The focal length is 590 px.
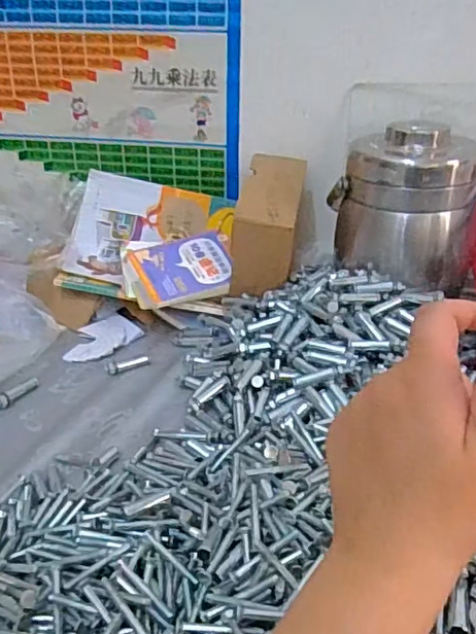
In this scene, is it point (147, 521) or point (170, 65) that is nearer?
point (147, 521)

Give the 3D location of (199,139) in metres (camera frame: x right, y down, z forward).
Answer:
(-0.056, -0.254, 0.872)

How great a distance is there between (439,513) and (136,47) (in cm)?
78.1

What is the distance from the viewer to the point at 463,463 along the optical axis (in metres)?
0.219

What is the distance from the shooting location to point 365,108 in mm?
811

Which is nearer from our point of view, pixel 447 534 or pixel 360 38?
pixel 447 534

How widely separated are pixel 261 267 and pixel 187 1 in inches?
14.28

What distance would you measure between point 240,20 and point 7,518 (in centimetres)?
66.0

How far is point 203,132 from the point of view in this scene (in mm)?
865

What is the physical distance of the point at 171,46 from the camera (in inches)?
32.42

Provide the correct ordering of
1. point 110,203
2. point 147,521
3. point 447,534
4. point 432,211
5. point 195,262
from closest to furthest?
point 447,534 < point 147,521 < point 432,211 < point 195,262 < point 110,203

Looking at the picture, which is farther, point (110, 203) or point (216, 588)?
point (110, 203)

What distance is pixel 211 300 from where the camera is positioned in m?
0.757

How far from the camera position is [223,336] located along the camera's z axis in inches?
28.06

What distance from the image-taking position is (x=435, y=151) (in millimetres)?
661

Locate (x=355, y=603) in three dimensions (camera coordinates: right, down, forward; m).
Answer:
(0.045, 0.109, 0.219)

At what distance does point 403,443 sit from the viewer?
0.231 metres

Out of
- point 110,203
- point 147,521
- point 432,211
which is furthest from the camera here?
point 110,203

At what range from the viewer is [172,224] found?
33.18 inches

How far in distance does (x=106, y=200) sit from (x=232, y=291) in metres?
0.246

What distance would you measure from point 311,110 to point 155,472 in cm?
54.4

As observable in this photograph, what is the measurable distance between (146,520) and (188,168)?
0.587 m

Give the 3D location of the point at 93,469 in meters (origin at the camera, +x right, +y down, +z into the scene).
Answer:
(-0.129, 0.136, 0.520)
